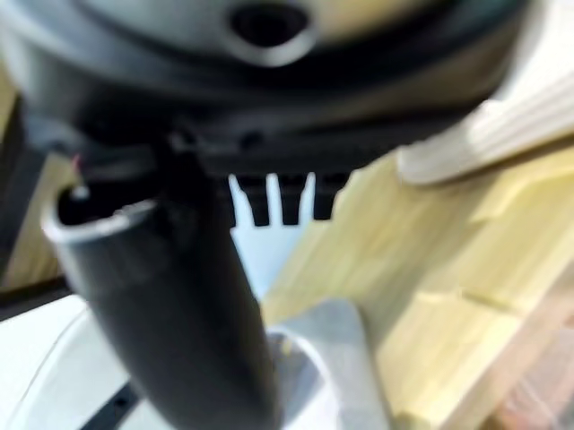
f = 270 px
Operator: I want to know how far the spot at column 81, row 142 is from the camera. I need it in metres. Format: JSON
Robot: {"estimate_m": 0.052}
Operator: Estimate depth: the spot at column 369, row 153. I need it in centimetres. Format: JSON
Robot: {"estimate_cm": 6.4}
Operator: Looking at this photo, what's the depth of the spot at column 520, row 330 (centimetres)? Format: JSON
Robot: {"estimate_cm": 10.8}
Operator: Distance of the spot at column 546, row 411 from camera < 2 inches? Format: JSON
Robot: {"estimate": false}
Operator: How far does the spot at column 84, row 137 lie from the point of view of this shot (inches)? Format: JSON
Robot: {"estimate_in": 2.0}
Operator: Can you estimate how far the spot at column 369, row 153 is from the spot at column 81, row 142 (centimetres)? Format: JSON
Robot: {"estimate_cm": 6.0}
